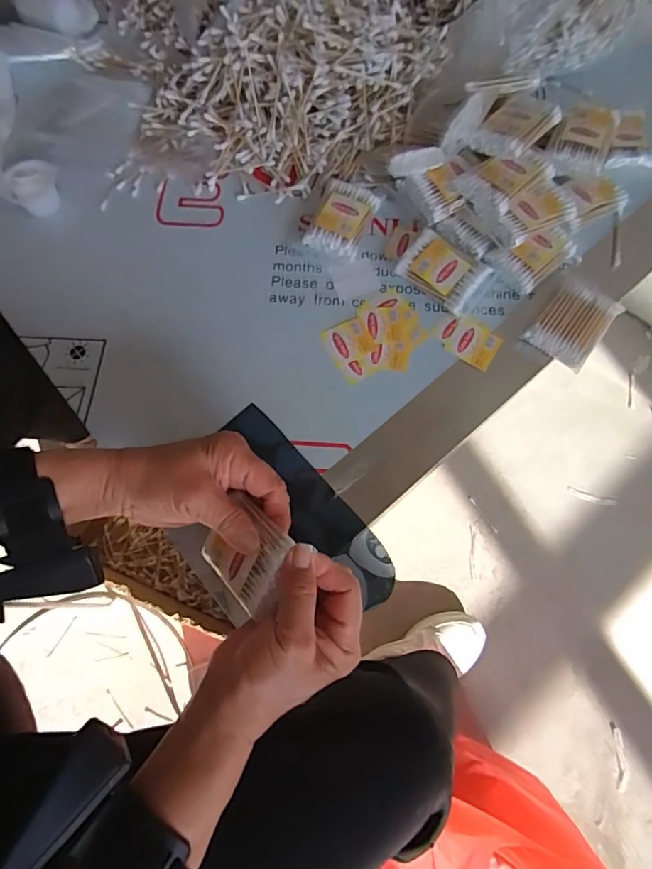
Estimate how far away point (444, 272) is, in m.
0.443
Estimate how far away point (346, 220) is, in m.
0.462
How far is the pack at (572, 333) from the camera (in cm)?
43.7
